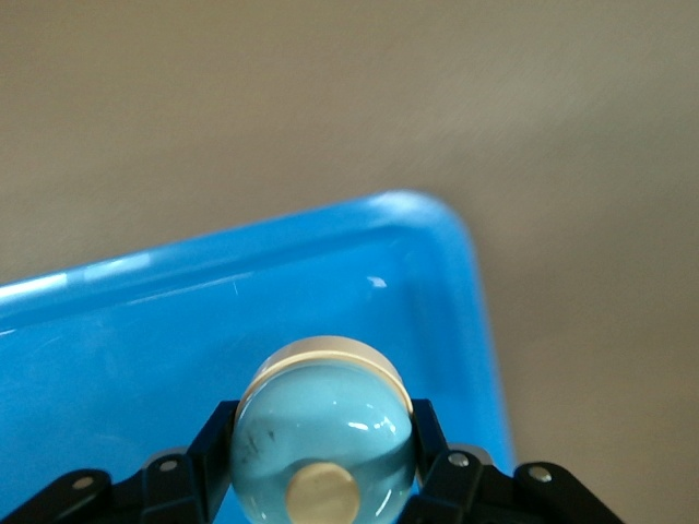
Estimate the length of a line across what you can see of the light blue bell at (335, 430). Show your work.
Actual size: about 5.4 cm
Edges: (234, 430), (412, 430)
Apparent size = 412 - 234 = 178 px
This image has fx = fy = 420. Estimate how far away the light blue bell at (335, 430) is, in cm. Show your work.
Distance from the camera = focal length * actual size / apparent size = 420 * 5.4 / 178 = 12.7 cm
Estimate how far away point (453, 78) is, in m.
0.22
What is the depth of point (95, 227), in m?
0.21
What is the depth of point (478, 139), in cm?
22.2
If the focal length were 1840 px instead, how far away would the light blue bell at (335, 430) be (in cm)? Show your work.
Distance from the camera = focal length * actual size / apparent size = 1840 * 5.4 / 178 = 55.8 cm
